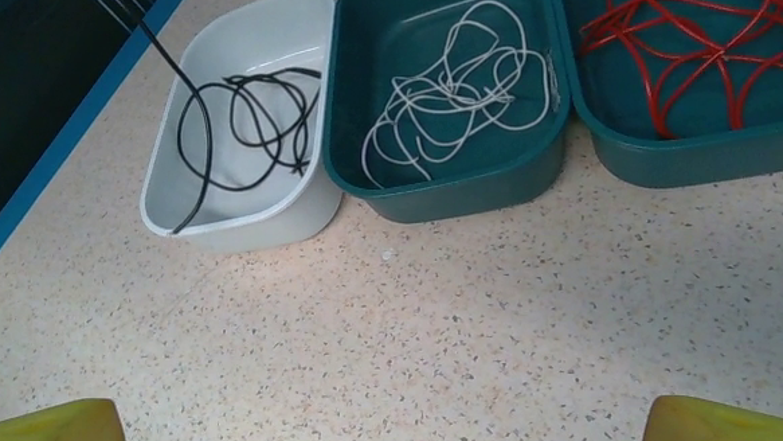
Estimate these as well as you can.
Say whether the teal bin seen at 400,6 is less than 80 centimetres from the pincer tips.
yes
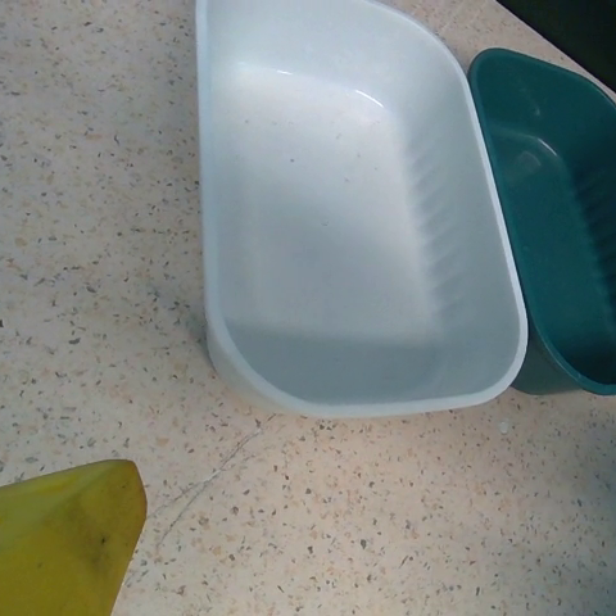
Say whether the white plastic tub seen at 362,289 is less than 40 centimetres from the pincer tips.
yes
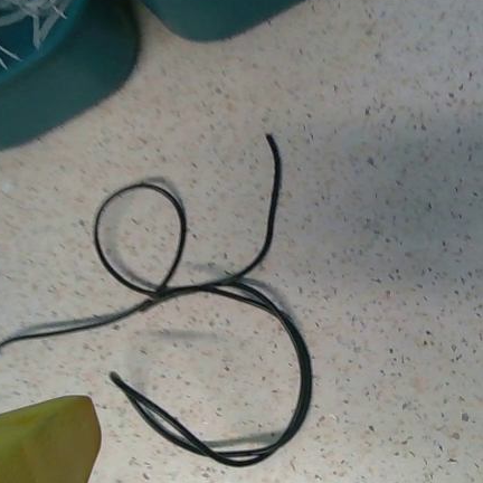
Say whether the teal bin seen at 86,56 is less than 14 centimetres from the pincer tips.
no
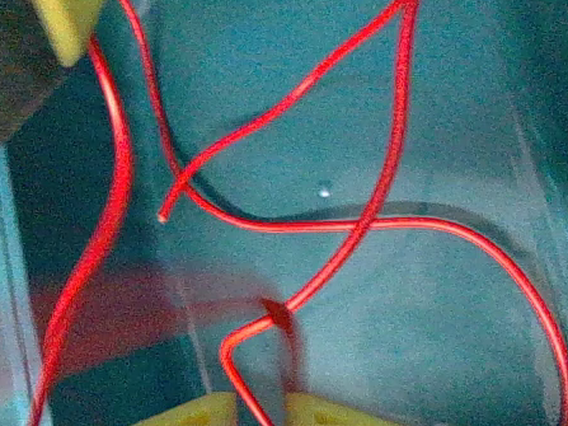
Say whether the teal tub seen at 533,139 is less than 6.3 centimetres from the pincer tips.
no
